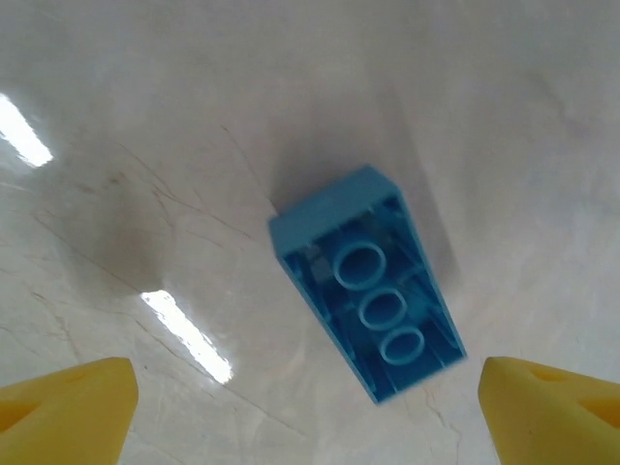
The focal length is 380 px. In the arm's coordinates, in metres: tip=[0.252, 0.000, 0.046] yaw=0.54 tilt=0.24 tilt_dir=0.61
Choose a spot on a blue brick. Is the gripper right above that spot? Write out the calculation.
Blue brick: at (366, 281)
Where the gripper would land: (282, 303)
Offset right in the picture: about 0.017 m
Offset up in the picture: about 0.019 m
Picture right, in the arm's axes = (cos(yaw), sin(yaw)) = (cos(0.54), sin(0.54)) = (0.858, 0.514)
Picture up, in the arm's axes = (-sin(yaw), cos(yaw)) = (-0.514, 0.858)
Move = offset right * picture right + offset up * picture up = 0.017 * (0.858, 0.514) + 0.019 * (-0.514, 0.858) = (0.005, 0.025) m
Target = tip + move = (0.252, 0.000) + (0.005, 0.025) = (0.257, 0.025) m
Length of the move = sqrt(0.005^2 + 0.025^2) = 0.025 m
Lined up (within 0.02 m)? 0.025 >= 0.02, so no
